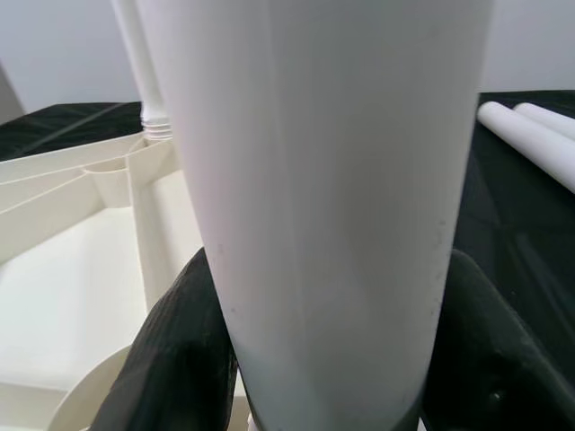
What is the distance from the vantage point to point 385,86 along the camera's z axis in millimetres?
44

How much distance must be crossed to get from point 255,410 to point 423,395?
0.100 ft

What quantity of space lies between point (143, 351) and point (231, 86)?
0.137 ft

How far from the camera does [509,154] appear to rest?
1.298 feet

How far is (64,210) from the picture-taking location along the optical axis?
1.061 ft

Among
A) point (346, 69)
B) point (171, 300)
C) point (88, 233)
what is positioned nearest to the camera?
point (346, 69)

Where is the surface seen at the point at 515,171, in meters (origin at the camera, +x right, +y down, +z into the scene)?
(0.226, -0.038, 0.361)

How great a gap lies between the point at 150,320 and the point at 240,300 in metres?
0.017

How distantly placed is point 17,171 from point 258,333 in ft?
1.197

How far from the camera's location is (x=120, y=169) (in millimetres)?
345

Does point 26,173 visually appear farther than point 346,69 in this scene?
Yes

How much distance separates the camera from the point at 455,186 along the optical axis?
0.055 meters

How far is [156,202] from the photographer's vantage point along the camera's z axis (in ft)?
1.049

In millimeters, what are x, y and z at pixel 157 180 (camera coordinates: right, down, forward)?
(-125, -30, 357)

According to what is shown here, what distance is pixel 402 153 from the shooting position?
4.9cm

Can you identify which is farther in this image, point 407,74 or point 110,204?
point 110,204

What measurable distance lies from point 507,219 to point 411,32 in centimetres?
30.3

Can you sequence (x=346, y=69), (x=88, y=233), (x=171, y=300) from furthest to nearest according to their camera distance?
(x=88, y=233) → (x=171, y=300) → (x=346, y=69)

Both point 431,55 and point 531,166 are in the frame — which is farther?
point 531,166

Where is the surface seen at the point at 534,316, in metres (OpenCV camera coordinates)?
(0.145, 0.062, 0.214)

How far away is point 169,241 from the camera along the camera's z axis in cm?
26.8

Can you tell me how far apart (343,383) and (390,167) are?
0.110ft

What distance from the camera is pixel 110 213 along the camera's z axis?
13.06 inches
